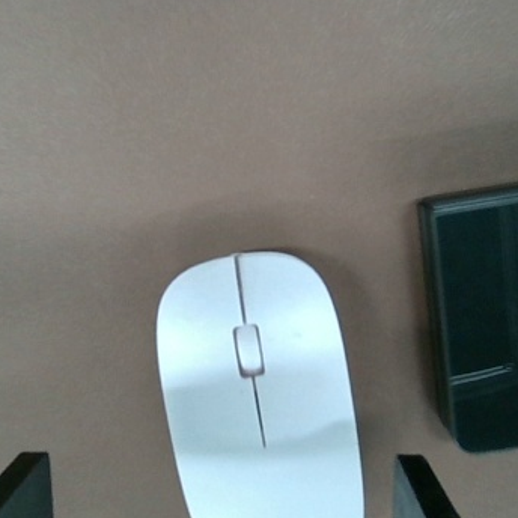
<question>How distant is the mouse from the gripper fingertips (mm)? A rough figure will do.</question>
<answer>~35 millimetres</answer>
